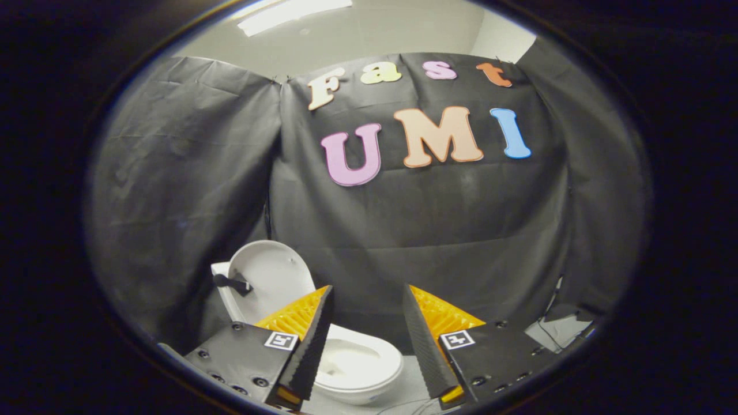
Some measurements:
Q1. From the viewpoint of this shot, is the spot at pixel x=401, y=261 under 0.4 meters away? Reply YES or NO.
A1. NO

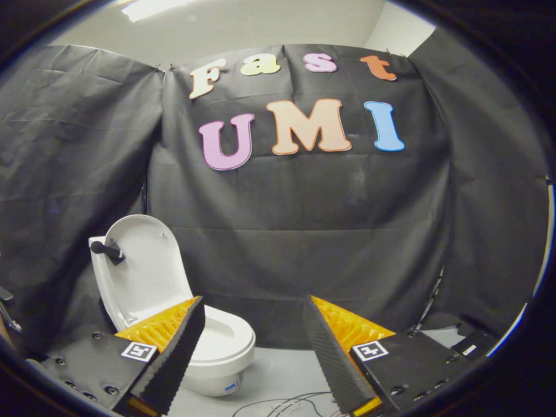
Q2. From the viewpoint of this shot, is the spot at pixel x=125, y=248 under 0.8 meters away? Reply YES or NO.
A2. YES

